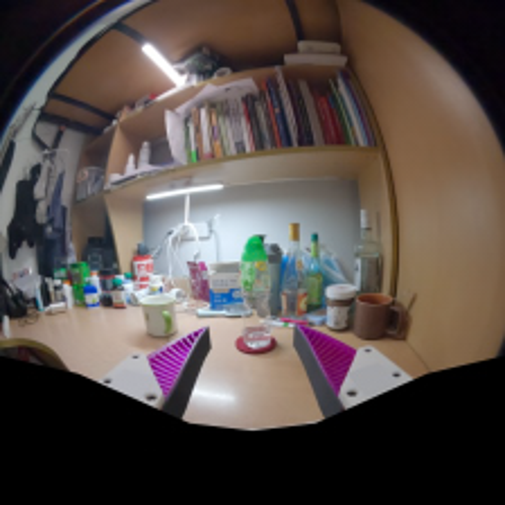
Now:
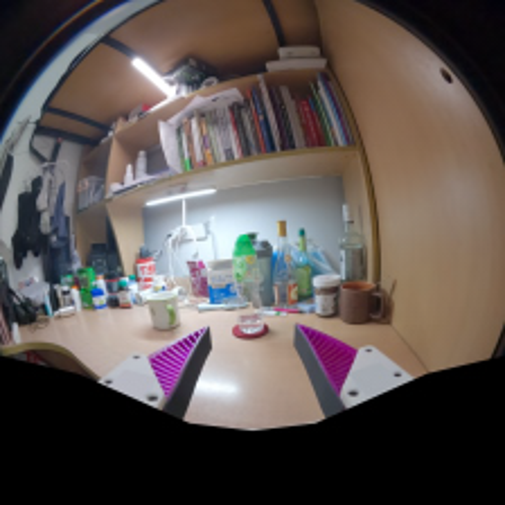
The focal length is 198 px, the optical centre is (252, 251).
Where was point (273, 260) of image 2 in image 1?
[283, 266]
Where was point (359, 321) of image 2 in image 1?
[374, 336]
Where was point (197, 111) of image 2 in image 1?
[207, 101]
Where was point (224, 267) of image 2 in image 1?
[228, 270]
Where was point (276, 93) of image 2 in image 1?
[294, 87]
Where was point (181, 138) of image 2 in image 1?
[188, 129]
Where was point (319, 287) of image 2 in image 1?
[332, 298]
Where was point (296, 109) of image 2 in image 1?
[314, 105]
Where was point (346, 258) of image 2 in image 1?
[361, 267]
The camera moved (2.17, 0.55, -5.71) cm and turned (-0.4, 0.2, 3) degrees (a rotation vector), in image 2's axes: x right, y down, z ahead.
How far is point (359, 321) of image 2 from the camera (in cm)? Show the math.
Same point in image 1: (374, 336)
Lens distortion: too large to triangulate
Estimated depth: about 41.3 cm
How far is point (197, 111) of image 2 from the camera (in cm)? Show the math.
Same point in image 1: (207, 101)
Lens distortion: too large to triangulate
Estimated depth: about 55.8 cm
